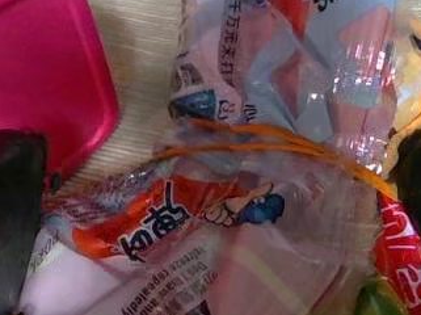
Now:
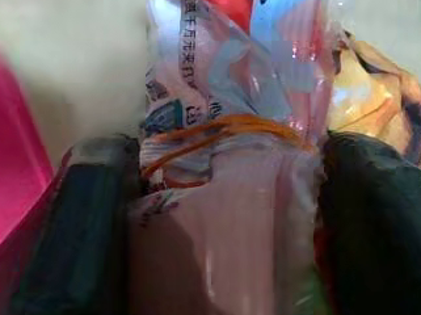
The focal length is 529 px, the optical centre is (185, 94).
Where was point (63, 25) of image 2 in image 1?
out of view
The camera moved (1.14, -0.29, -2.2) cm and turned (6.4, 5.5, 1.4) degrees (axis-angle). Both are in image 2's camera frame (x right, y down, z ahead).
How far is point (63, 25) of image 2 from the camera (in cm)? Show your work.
Same point in image 1: out of view, so can't triangulate
Depth by eye ~ 20.7 cm
